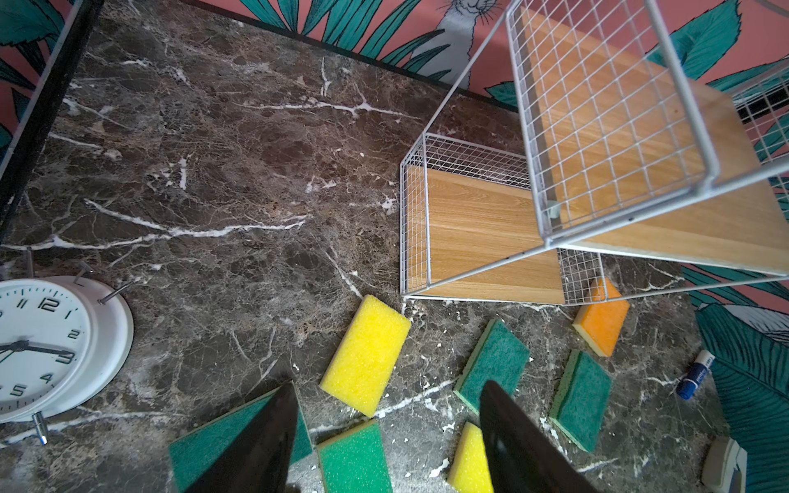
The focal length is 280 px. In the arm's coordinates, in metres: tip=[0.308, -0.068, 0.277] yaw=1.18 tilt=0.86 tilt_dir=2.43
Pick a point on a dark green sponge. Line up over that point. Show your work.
Dark green sponge: pixel (198, 447)
Going straight down, the gripper lands at: (308, 358)
Offset right in the picture ≈ -0.097 m
Offset up in the picture ≈ -0.070 m
Picture right, in the arm's axes = (cos(yaw), sin(yaw)) = (cos(1.18), sin(1.18)) = (0.381, 0.925)
Picture up, in the arm's axes = (-sin(yaw), cos(yaw)) = (-0.925, 0.381)
Move = offset right · picture right + offset up · picture up = -0.097 · (0.381, 0.925) + (-0.070) · (-0.925, 0.381) = (0.028, -0.116) m
Target = tip + move = (0.308, -0.068) + (0.028, -0.116) = (0.336, -0.184) m
Distance to move = √(0.028² + (-0.116)²) = 0.119 m
Lined up already (within 0.02 m)? 0.119 ≥ 0.02, so no
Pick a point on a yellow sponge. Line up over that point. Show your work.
Yellow sponge: pixel (357, 375)
Going straight down, the gripper lands at: (308, 358)
Offset right in the picture ≈ 0.056 m
Offset up in the picture ≈ -0.018 m
Picture right, in the arm's axes = (cos(yaw), sin(yaw)) = (cos(1.18), sin(1.18)) = (0.381, 0.925)
Picture up, in the arm's axes = (-sin(yaw), cos(yaw)) = (-0.925, 0.381)
Move = offset right · picture right + offset up · picture up = 0.056 · (0.381, 0.925) + (-0.018) · (-0.925, 0.381) = (0.038, 0.045) m
Target = tip + move = (0.308, -0.068) + (0.038, 0.045) = (0.346, -0.023) m
Distance to move = √(0.038² + 0.045²) = 0.059 m
Lined up already (within 0.02 m)? 0.059 ≥ 0.02, so no
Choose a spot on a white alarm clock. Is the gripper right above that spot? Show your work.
White alarm clock: pixel (67, 325)
Going straight down, the gripper lands at: (308, 358)
Offset right in the picture ≈ -0.206 m
Offset up in the picture ≈ 0.031 m
Picture right, in the arm's axes = (cos(yaw), sin(yaw)) = (cos(1.18), sin(1.18)) = (0.381, 0.925)
Picture up, in the arm's axes = (-sin(yaw), cos(yaw)) = (-0.925, 0.381)
Move = offset right · picture right + offset up · picture up = -0.206 · (0.381, 0.925) + 0.031 · (-0.925, 0.381) = (-0.107, -0.179) m
Target = tip + move = (0.308, -0.068) + (-0.107, -0.179) = (0.201, -0.247) m
Distance to move = √((-0.107)² + (-0.179)²) = 0.209 m
Lined up (within 0.02 m)? 0.209 ≥ 0.02, so no
